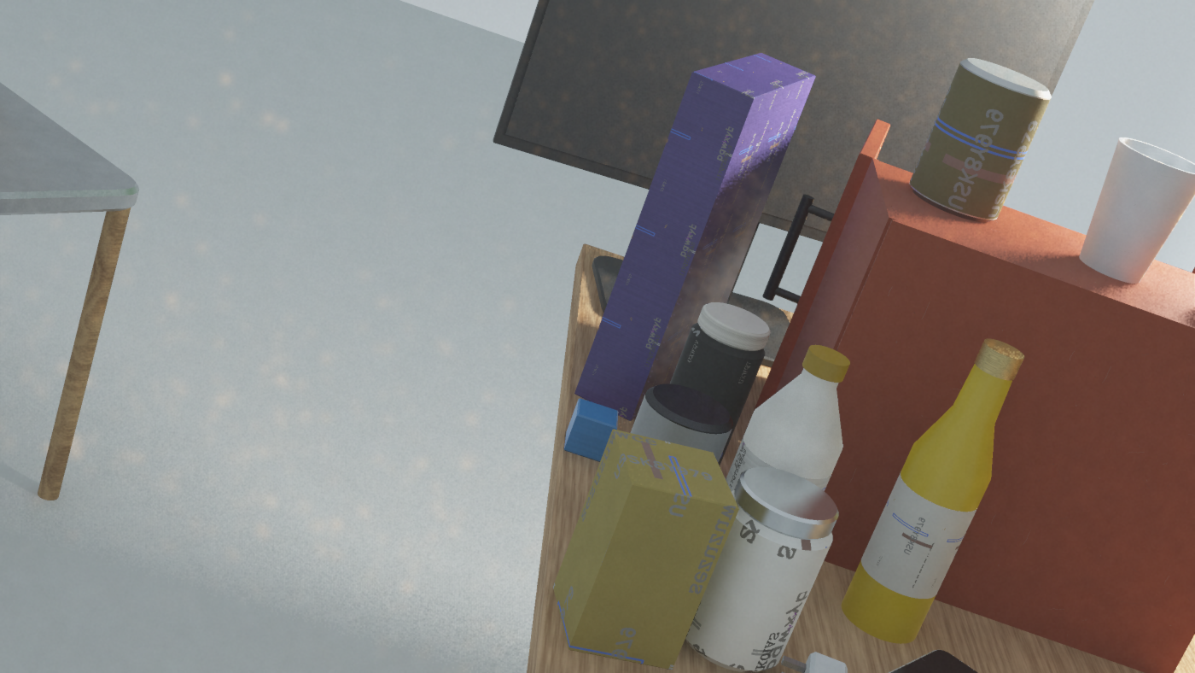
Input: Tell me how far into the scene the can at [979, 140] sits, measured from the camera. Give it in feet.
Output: around 4.2 feet
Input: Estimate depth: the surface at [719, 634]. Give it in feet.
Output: around 3.7 feet
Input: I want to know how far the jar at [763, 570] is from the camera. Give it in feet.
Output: around 3.6 feet
